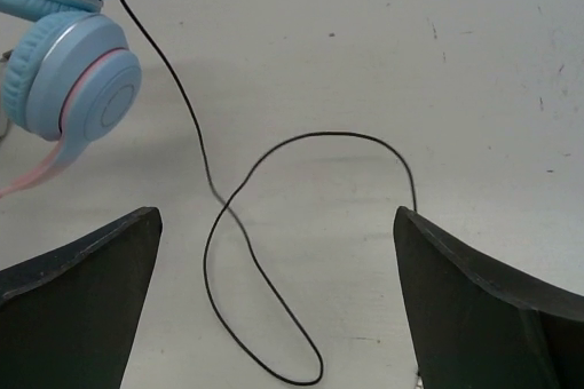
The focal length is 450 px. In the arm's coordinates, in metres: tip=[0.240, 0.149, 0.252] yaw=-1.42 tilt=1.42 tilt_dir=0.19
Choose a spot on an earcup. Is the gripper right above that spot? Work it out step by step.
Earcup: at (28, 55)
Where the gripper would land: (366, 342)
Error right in the image ≈ -0.154 m
Error up in the image ≈ 0.123 m
Image right, in the arm's axes = (cos(yaw), sin(yaw)) = (cos(-1.42), sin(-1.42)) = (0.150, -0.989)
Image up, in the arm's axes = (-sin(yaw), cos(yaw)) = (0.989, 0.150)
Move = error right × image right + error up × image up = -0.154 × (0.150, -0.989) + 0.123 × (0.989, 0.150) = (0.099, 0.171) m
New position = tip + move = (0.240, 0.149) + (0.099, 0.171) = (0.339, 0.320) m
Distance to move = √(0.099² + 0.171²) = 0.198 m
Lined up (within 0.02 m)? 0.198 ≥ 0.02, so no
